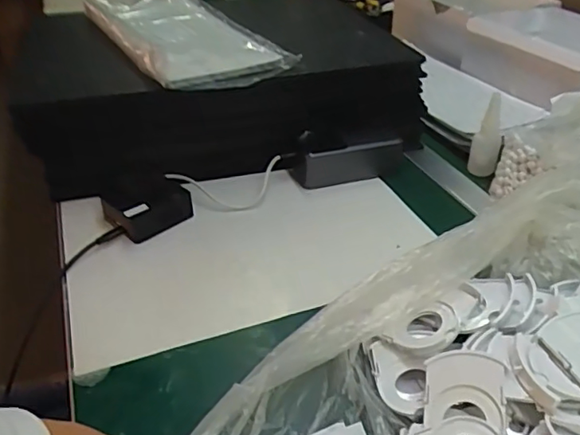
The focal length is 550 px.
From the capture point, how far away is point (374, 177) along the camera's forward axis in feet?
2.262

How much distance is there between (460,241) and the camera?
0.464 m

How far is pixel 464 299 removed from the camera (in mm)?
458

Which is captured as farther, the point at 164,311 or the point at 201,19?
the point at 201,19

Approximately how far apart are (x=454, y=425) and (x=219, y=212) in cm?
35.3

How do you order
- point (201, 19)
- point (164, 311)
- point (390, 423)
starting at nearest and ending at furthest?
point (390, 423) → point (164, 311) → point (201, 19)

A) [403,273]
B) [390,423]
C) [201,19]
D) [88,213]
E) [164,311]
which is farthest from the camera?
[201,19]

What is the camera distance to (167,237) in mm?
600

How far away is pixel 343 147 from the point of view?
659 millimetres

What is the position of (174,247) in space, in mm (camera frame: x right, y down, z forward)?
(-124, 32, 601)

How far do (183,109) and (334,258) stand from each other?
9.37 inches

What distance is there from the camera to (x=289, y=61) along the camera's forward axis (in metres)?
0.638

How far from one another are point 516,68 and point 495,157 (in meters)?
0.229

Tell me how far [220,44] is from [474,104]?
1.319 feet

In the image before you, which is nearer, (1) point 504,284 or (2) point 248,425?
(2) point 248,425

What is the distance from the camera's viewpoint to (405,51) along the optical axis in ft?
2.258

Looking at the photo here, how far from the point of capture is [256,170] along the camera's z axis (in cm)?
68.9

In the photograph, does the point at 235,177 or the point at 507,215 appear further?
the point at 235,177

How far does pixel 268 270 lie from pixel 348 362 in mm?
204

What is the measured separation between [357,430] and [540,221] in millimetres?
249

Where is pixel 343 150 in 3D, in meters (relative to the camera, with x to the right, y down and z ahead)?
(0.064, -0.080, 0.658)

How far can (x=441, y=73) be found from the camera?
0.859 metres

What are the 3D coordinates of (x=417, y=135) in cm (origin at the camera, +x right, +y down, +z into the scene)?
(17.7, -11.3, 75.7)
